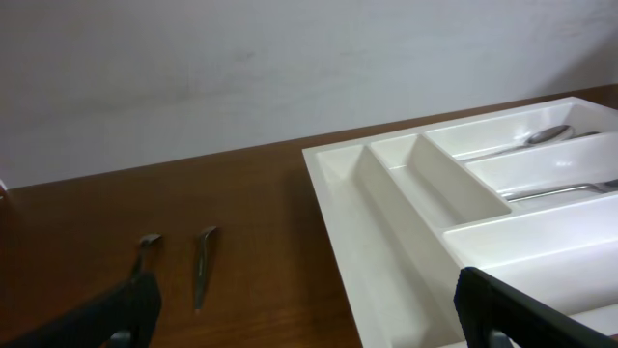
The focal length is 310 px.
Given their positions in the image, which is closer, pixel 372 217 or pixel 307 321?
pixel 307 321

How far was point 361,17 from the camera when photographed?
53.0 cm

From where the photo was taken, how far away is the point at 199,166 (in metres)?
0.56

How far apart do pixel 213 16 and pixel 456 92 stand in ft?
1.52

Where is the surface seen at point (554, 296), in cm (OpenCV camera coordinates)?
(20.2, 10.0, 25.6)

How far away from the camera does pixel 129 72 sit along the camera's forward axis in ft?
1.71

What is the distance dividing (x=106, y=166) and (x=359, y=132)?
483 mm

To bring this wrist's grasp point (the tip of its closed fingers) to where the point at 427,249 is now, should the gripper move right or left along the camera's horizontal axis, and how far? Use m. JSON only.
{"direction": "right", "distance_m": 0.107}

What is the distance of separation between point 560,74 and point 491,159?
1.386 ft

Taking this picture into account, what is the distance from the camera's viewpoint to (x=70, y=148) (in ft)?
1.85

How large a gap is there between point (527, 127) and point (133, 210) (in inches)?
23.80

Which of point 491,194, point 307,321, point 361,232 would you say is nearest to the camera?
point 307,321

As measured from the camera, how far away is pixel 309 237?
1.186 ft

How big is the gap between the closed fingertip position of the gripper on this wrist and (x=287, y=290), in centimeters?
22.1

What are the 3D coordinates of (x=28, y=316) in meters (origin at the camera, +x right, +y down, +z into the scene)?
(-0.288, 0.145, 0.318)

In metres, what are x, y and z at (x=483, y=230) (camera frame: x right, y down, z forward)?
(0.154, 0.050, 0.278)

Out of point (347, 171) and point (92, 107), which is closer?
point (347, 171)

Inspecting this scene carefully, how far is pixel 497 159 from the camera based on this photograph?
372mm

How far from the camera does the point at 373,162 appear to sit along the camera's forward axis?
42.9cm

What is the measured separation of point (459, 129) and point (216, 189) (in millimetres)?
374

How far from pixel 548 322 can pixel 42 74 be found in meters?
0.69

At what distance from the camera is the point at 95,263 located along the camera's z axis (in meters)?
0.37

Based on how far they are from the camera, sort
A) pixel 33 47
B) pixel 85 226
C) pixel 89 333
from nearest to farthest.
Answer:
pixel 89 333 < pixel 85 226 < pixel 33 47

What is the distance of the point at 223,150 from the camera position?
0.60 m

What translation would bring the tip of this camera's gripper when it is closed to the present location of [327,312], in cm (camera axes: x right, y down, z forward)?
(1.6, 8.7, 17.9)

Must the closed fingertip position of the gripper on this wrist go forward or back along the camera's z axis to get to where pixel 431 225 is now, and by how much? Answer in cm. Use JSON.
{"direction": "forward", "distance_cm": 18.9}

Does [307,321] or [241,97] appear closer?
[307,321]
